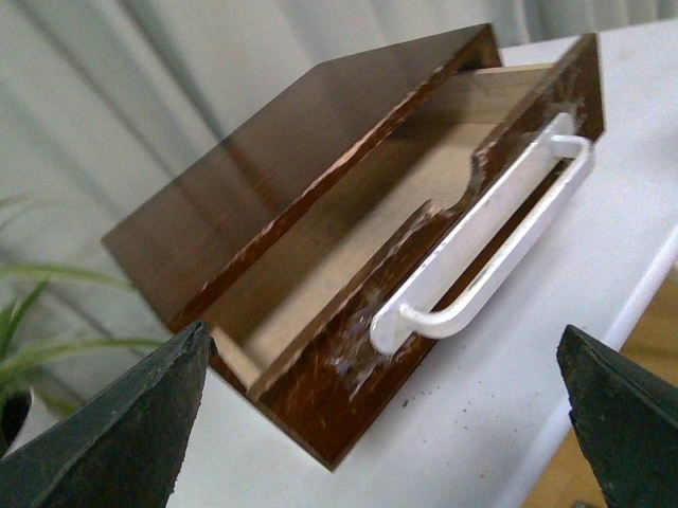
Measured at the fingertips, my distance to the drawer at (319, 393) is 0.121 m.
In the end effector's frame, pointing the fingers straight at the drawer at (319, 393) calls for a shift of 0.019 m to the left and 0.094 m down.
